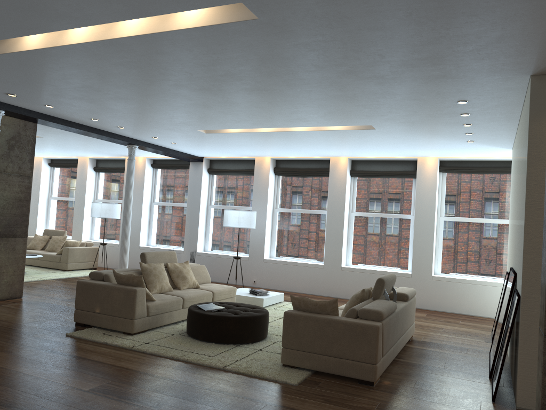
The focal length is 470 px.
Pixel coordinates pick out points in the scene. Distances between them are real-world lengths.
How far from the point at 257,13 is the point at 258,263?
7.97 meters

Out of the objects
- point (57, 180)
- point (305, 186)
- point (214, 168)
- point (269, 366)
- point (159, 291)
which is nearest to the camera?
point (269, 366)

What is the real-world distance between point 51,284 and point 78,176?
15.9ft

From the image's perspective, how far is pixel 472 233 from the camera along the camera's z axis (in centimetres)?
935

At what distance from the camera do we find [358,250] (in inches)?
405

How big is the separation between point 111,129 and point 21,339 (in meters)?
4.33

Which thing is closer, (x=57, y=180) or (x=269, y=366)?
(x=269, y=366)

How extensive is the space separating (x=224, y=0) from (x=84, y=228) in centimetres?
1139

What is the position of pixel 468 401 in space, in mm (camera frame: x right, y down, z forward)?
(1779, 1784, 4305)

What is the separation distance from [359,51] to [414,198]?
6.39m

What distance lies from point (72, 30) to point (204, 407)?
11.4 feet

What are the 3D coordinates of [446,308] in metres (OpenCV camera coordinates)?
(3.36, 2.00, 9.15)

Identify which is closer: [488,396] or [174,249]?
[488,396]

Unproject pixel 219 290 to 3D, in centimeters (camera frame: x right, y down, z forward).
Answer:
(-86, 137, 758)

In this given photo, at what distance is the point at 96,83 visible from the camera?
18.1 ft

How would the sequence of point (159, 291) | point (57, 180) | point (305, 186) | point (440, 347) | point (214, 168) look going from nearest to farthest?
1. point (440, 347)
2. point (159, 291)
3. point (305, 186)
4. point (214, 168)
5. point (57, 180)

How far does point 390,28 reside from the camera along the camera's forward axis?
11.5ft

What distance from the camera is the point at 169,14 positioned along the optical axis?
385cm

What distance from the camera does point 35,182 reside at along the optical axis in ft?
46.4

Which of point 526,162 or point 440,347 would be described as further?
point 440,347

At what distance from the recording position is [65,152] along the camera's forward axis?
1251 centimetres

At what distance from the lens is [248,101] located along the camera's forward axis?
5.93 metres

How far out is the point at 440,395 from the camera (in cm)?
441
